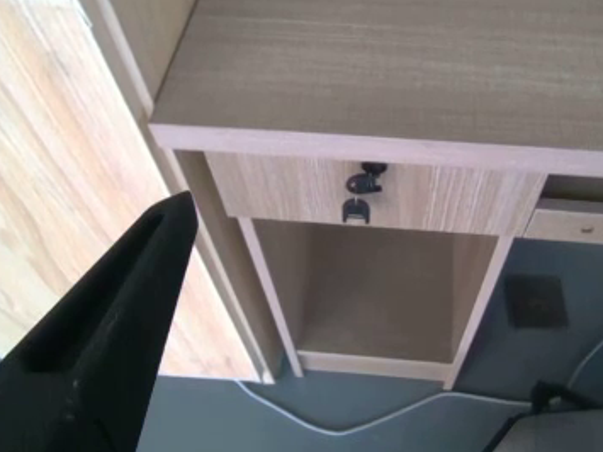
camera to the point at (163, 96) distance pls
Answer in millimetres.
Maybe 463mm.

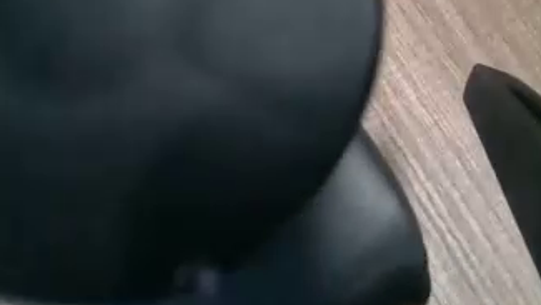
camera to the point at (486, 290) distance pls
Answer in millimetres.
Maybe 159mm.

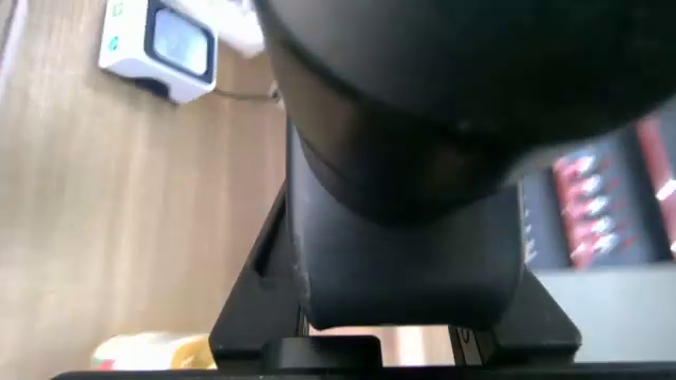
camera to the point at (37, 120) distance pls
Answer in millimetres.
Maybe 332mm.

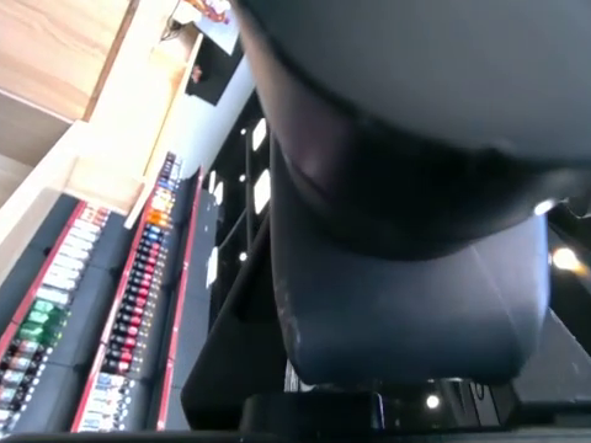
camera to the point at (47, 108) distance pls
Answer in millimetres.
Maybe 924mm.

